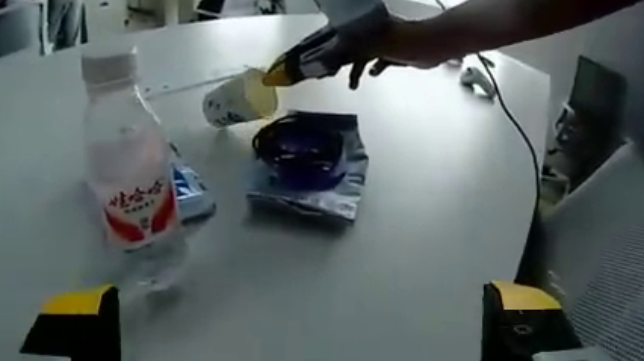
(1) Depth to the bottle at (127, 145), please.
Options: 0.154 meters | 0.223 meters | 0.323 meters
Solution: 0.154 meters
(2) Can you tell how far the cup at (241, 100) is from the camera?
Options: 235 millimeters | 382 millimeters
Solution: 382 millimeters
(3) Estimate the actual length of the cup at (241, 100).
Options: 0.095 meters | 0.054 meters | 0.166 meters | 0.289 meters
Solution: 0.095 meters
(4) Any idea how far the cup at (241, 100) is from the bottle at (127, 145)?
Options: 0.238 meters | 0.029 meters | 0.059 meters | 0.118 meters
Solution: 0.238 meters
